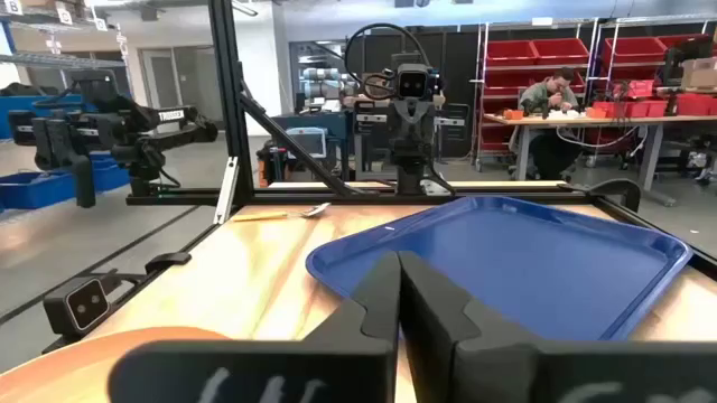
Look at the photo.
Q1. Which is closer: pixel x=480, y=188, pixel x=486, y=61?
A1. Pixel x=480, y=188 is in front.

Q2. How far back from the lens is pixel x=294, y=196? Roughly is fine.
A2. The camera is 31 inches from pixel x=294, y=196.

Q3. What's the range from the camera to pixel x=229, y=239? Roughly is fine.
A3. Approximately 24 inches.

Q4. How far does the camera sit from pixel x=454, y=208? Roughly is fine.
A4. Depth: 27 inches.

Q5. How far away from the viewer does pixel x=410, y=208 sit? Roughly is fine.
A5. 29 inches.

Q6. What depth does the camera see pixel x=606, y=59 at? Roughly is fine.
A6. Approximately 154 inches.

